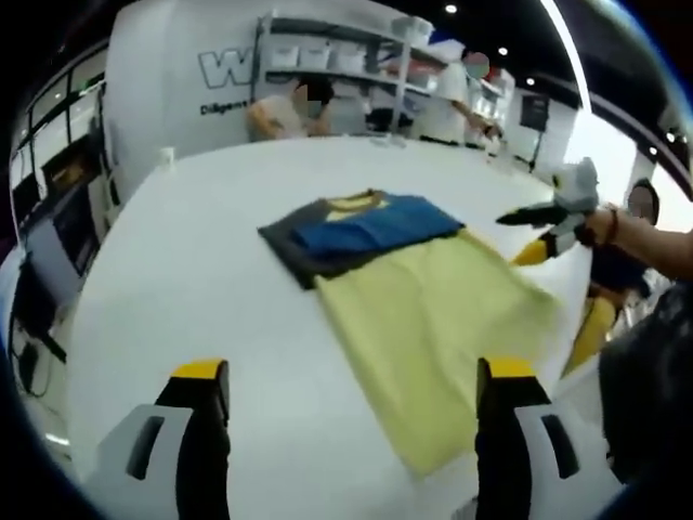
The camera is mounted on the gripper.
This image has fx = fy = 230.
Please report the distance between the lens and the small white cup at (165, 158). Measure in mm. Just the number. Answer: 576
Please report the distance between the lens and the yellow T-shirt at (433, 314). Measure in mm. Just the number. Answer: 256
Please report the distance between the lens and the surface at (497, 353). Measure in mm. Just the number. Answer: 217
Please report the distance between the lens and the surface at (250, 109). Measure in mm. Just the number. Answer: 984
Please report the distance between the lens and the surface at (255, 231). Measure in mm. Just the number. Answer: 354
Please report the distance between the lens and the white table at (195, 282). Measure in mm. Just the number. Answer: 257
